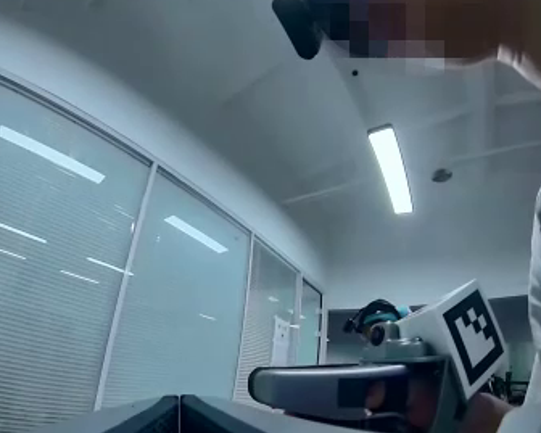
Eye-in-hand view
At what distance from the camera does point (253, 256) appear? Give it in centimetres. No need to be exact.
220
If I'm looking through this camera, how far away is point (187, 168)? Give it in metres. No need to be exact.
1.76
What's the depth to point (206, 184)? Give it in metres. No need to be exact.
1.90
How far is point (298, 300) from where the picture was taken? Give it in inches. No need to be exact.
112
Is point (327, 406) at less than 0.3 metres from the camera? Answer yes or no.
yes
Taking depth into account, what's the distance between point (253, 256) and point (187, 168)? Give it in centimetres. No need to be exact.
96
